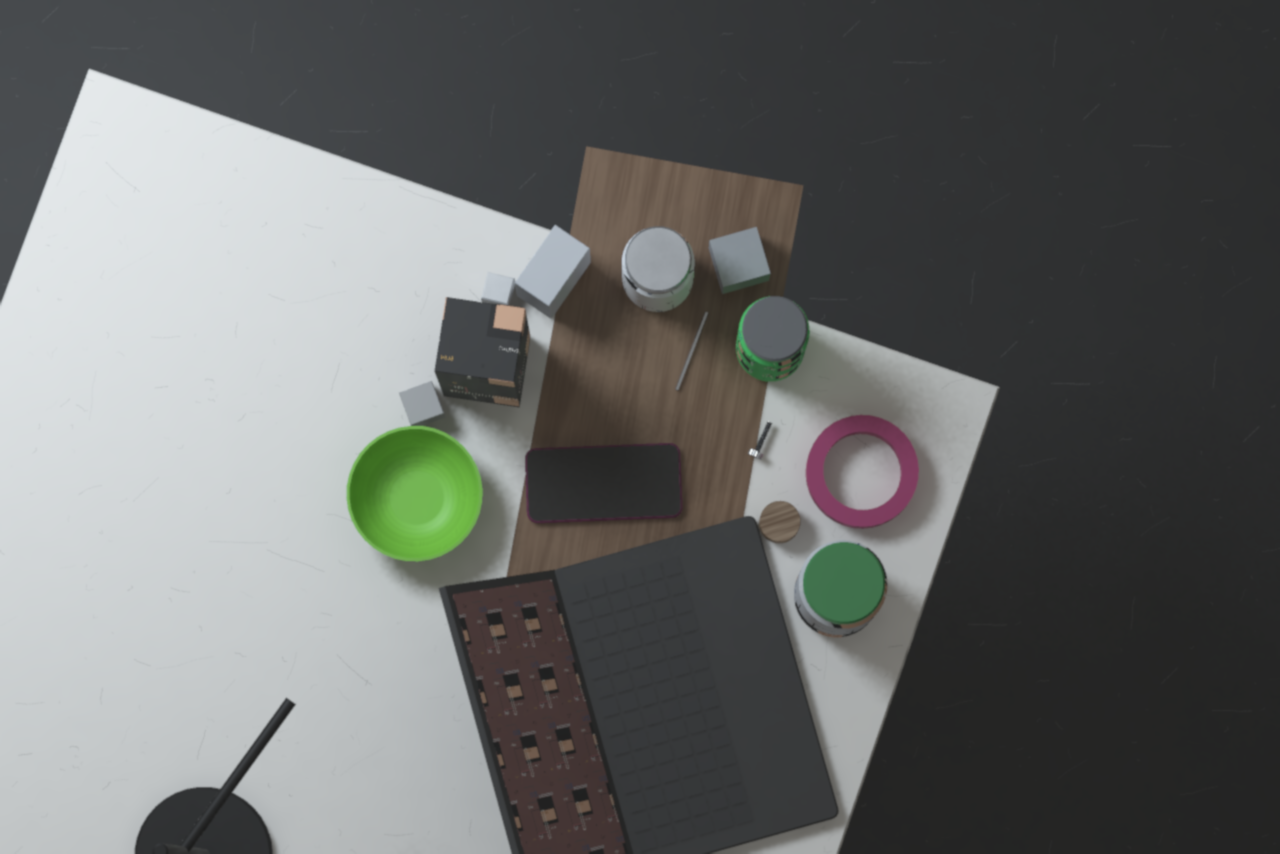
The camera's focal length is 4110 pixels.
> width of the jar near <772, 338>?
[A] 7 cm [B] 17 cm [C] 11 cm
[A]
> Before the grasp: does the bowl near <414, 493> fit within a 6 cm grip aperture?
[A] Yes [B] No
[B]
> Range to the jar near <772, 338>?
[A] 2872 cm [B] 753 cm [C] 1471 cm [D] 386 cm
[D]
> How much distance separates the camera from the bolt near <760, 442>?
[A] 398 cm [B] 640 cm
[A]
